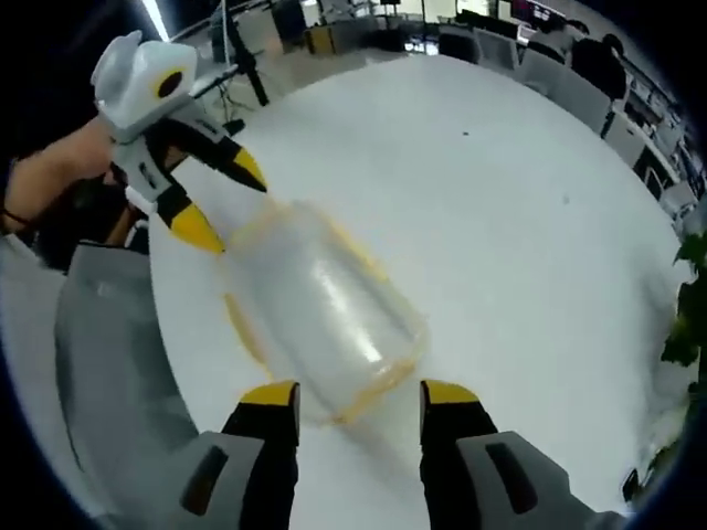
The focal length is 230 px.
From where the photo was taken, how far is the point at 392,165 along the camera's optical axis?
30.9 centimetres

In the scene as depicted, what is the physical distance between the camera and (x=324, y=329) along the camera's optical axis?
0.735 ft

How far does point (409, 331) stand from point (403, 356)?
0.024 m

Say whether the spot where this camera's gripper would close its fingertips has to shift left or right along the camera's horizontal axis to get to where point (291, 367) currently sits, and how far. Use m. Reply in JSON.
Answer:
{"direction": "left", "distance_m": 0.076}

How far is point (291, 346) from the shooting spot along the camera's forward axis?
8.69 inches

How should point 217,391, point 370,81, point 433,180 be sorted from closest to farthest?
point 217,391 → point 433,180 → point 370,81

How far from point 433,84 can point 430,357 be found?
0.644 metres

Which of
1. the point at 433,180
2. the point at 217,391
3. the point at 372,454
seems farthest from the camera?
the point at 433,180

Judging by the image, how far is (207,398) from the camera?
203 mm

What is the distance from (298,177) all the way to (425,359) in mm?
296

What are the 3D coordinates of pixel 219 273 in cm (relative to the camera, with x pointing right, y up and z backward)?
(-18.0, -0.2, -27.1)

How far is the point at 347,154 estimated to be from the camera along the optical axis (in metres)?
0.333

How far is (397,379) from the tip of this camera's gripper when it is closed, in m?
0.084

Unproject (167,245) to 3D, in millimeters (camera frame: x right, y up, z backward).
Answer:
(-337, 47, -316)

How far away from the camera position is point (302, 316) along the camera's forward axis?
0.232 metres

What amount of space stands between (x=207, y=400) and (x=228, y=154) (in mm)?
266

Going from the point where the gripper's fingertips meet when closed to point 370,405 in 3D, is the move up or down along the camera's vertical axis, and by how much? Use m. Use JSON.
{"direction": "down", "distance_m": 0.066}

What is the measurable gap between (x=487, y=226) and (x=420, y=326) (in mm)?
148

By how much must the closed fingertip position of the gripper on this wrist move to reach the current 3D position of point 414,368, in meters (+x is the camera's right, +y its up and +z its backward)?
(0.042, -0.033, -0.070)

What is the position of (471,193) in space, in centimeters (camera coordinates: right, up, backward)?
(15.2, 10.3, -27.1)

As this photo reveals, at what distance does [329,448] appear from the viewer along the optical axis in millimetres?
173

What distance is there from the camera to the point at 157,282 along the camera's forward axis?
0.936 feet

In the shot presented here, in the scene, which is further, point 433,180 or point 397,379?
point 433,180

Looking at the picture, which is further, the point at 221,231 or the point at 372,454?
the point at 221,231

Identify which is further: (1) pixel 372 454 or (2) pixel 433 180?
(2) pixel 433 180

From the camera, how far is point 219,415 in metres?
0.193

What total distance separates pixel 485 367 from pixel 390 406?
0.320 feet
